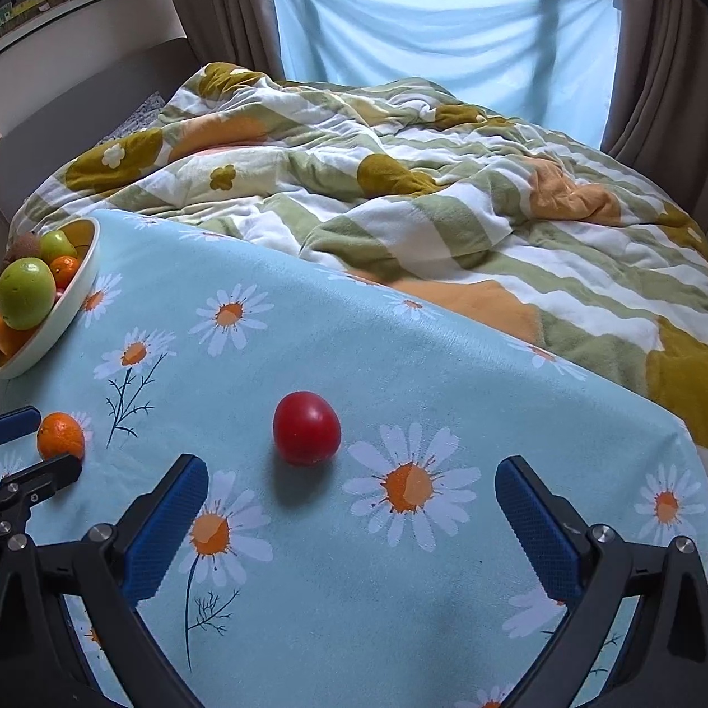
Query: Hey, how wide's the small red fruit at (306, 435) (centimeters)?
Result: approximately 3.0 centimeters
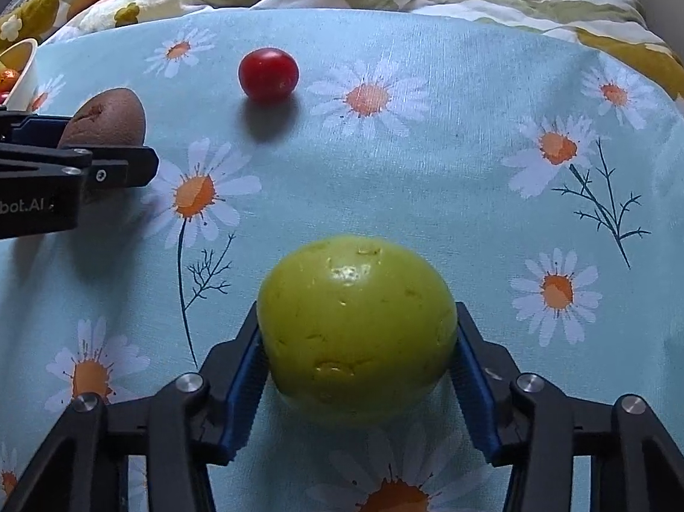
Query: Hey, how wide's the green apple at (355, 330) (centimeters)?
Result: approximately 5.1 centimeters
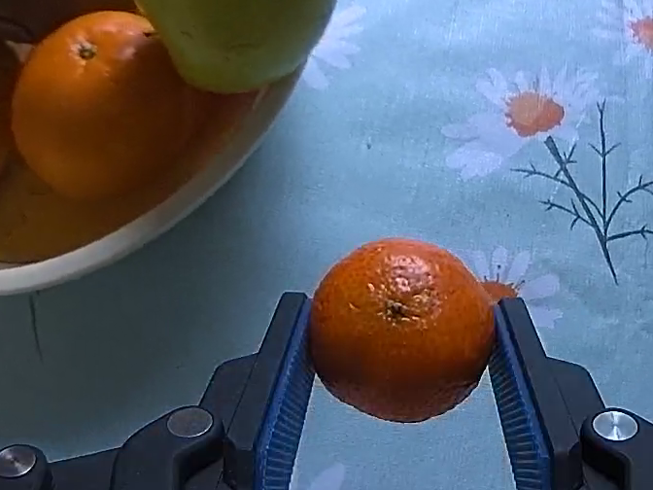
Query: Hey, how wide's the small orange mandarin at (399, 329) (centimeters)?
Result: approximately 3.4 centimeters
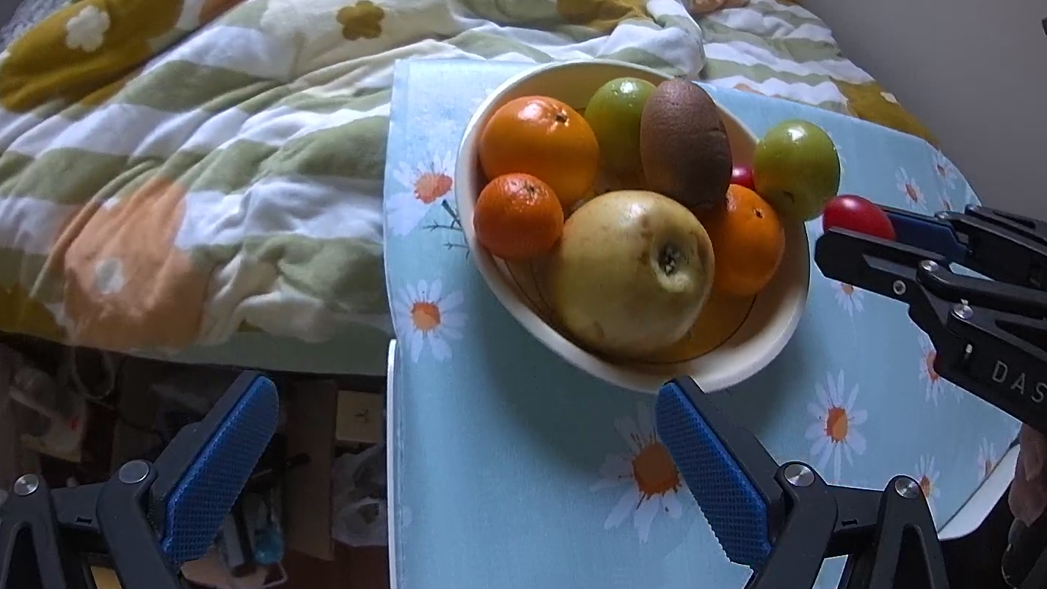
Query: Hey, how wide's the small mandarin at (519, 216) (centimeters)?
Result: approximately 3.6 centimeters
